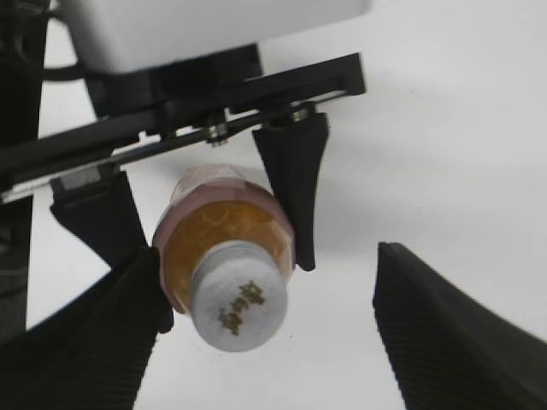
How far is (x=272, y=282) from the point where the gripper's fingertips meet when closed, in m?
0.006

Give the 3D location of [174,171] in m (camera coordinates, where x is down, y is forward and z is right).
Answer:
(-0.015, 0.336, -0.081)

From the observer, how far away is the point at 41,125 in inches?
12.56

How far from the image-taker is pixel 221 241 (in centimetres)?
15.4

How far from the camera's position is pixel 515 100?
0.370 m

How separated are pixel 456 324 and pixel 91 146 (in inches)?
5.23

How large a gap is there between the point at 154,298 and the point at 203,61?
0.247 ft

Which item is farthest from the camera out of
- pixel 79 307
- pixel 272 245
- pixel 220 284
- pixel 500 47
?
pixel 500 47

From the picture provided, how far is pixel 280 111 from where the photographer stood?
17.3cm

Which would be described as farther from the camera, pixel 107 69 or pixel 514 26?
pixel 514 26

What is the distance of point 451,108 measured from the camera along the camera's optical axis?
36.3 centimetres

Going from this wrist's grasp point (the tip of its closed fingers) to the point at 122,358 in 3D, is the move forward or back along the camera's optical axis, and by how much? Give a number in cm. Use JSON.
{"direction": "back", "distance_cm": 3.0}

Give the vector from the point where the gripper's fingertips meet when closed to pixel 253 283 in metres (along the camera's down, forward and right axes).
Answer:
(0.003, 0.004, -0.005)

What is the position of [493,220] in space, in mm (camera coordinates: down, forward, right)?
(28, 377, 195)

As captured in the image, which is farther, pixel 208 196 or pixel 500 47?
pixel 500 47

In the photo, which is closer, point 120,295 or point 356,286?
point 120,295

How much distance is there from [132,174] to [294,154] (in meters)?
0.196

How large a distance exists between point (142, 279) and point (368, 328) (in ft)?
1.009

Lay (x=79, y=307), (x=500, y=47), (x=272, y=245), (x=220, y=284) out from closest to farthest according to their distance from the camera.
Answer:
(x=79, y=307) → (x=220, y=284) → (x=272, y=245) → (x=500, y=47)

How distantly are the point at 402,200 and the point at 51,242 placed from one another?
28.7 cm

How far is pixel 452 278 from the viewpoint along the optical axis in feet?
1.235

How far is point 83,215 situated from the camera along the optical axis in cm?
15.3

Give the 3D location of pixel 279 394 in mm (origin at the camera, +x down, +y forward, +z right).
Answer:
(176, 362, 4)

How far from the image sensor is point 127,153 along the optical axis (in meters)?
0.173

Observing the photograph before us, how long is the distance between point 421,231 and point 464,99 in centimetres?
12.0

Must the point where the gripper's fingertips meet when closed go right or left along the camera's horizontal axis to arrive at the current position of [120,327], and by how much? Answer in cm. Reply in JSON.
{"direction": "left", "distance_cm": 3.2}

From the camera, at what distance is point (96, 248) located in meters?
0.160
